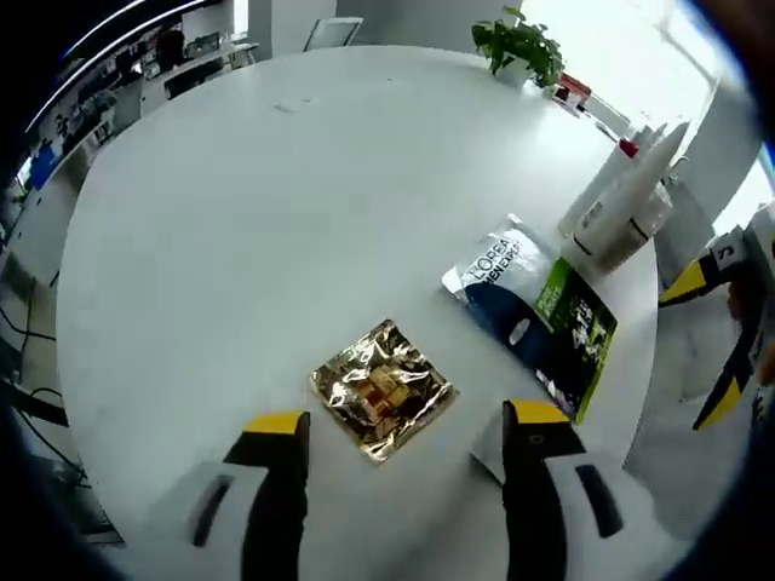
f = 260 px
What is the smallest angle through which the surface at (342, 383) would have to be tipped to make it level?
0°
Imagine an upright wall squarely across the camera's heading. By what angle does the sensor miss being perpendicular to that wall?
28°
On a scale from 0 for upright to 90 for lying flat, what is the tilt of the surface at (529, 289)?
89°
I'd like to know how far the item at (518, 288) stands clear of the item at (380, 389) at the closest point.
1.8 in
